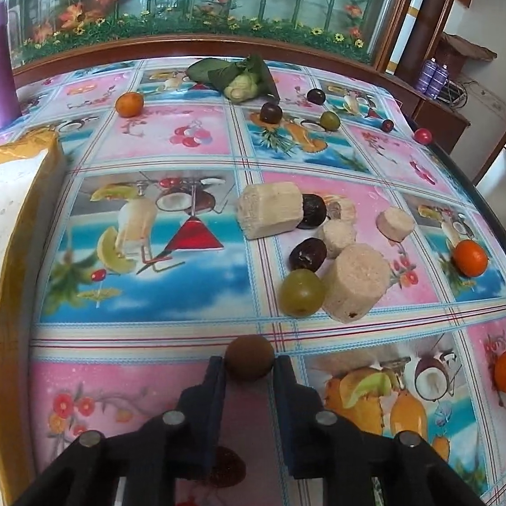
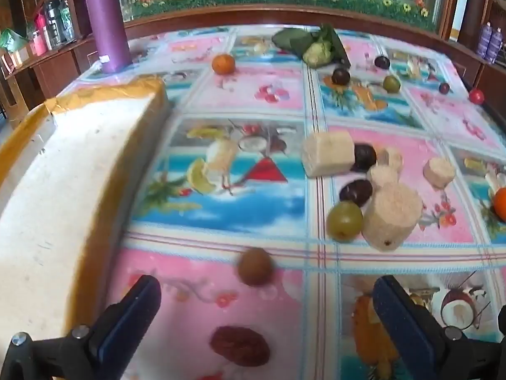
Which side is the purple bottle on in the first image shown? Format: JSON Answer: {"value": "right"}
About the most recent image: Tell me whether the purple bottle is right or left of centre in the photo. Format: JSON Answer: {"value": "left"}
